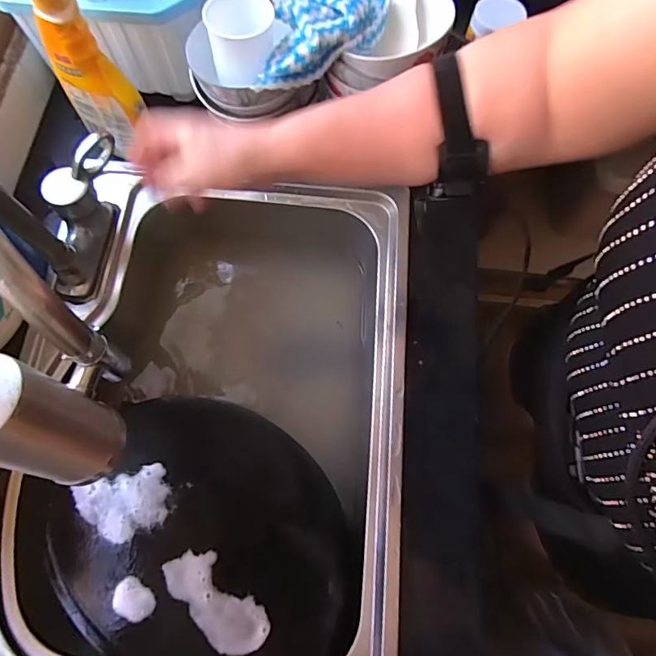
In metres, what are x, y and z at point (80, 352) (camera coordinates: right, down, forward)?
(-0.166, 0.016, 0.305)

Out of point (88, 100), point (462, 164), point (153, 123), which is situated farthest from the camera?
point (88, 100)

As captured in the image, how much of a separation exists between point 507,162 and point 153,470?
1.270ft

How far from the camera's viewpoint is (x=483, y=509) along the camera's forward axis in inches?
20.73

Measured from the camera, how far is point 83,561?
369 mm

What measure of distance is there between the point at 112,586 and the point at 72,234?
14.23 inches

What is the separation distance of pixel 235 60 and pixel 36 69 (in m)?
0.30

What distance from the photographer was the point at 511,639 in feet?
2.18

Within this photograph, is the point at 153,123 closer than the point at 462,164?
No

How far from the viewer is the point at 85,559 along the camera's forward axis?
369 millimetres

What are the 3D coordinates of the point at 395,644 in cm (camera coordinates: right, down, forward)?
(6.2, 29.3, 44.1)

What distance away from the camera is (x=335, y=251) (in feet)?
2.31

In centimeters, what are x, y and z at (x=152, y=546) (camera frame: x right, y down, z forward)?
(-14.0, 17.3, 36.7)

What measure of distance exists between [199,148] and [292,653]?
419 millimetres

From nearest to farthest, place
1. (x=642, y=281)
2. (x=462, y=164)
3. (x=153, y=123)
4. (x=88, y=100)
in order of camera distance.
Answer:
(x=642, y=281)
(x=462, y=164)
(x=153, y=123)
(x=88, y=100)

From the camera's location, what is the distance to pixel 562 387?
0.37 meters

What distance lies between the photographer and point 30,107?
1.920 ft

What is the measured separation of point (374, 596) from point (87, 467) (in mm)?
309

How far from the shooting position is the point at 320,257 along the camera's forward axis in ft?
2.32

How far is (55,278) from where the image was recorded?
51.5 cm

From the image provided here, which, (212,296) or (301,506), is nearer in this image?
(301,506)

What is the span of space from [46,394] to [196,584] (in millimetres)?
195
